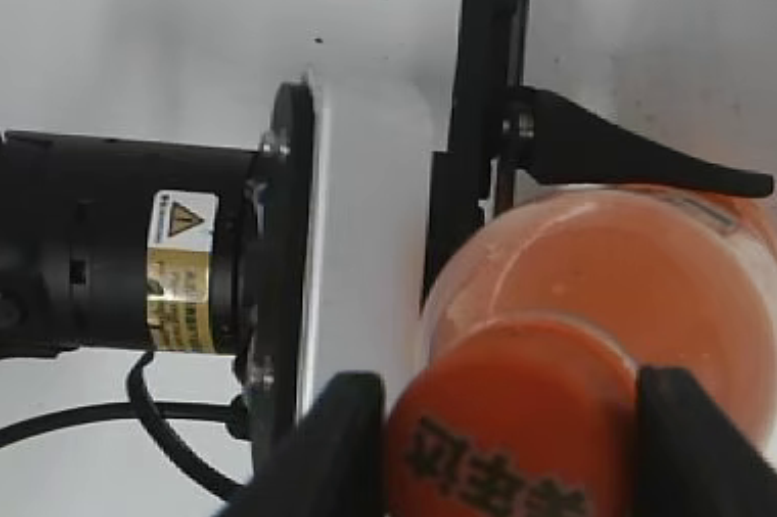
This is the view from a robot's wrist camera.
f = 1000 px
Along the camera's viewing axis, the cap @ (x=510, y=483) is 11 cm out.
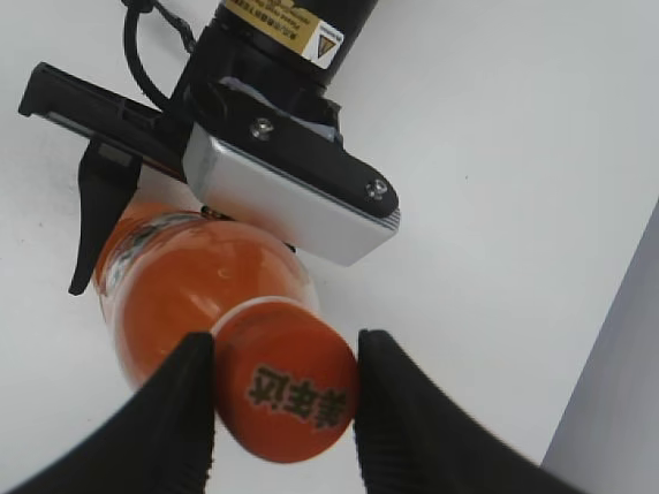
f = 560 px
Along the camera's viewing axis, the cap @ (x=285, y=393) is 11 cm out.
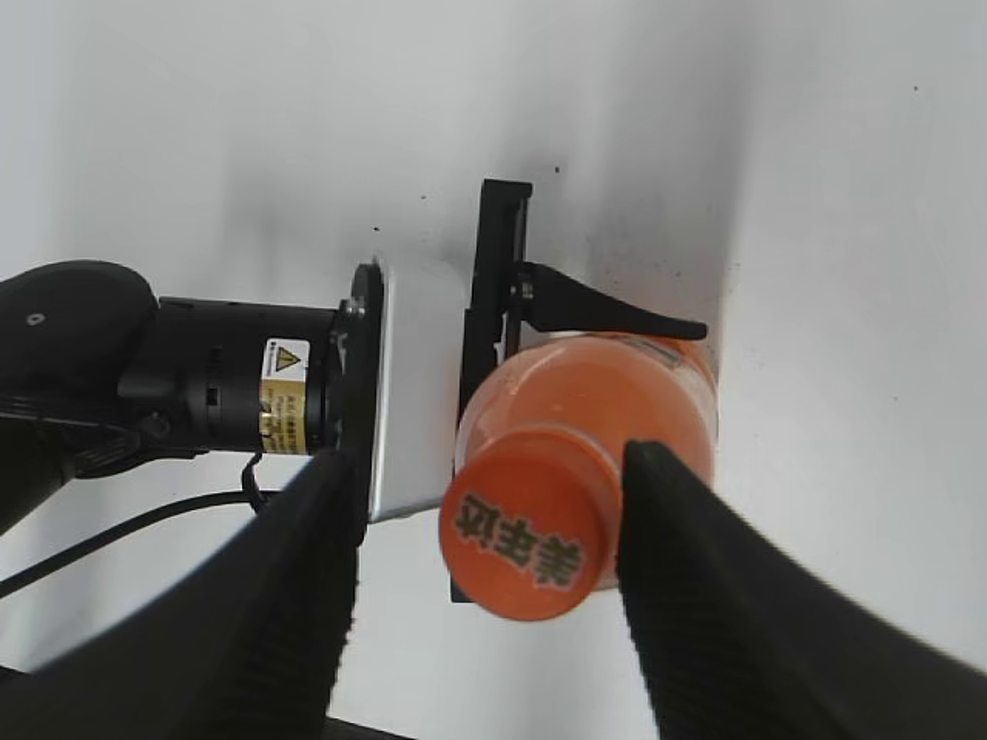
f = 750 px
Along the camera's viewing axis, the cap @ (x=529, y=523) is 12 cm out.
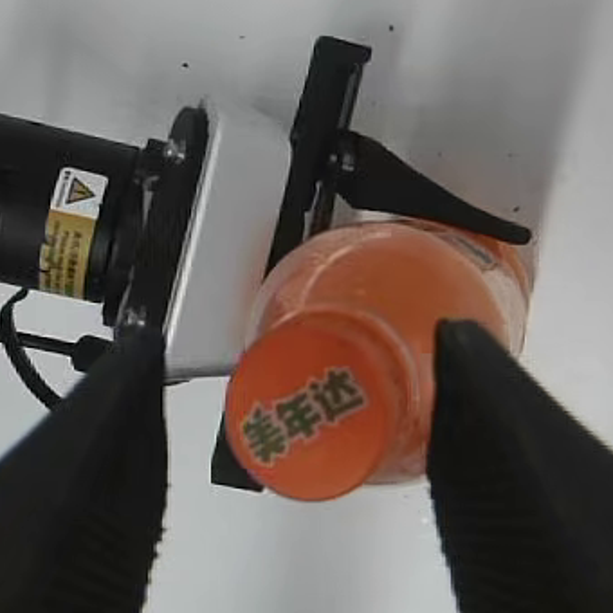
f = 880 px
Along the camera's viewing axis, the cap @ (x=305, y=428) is 14 cm out.
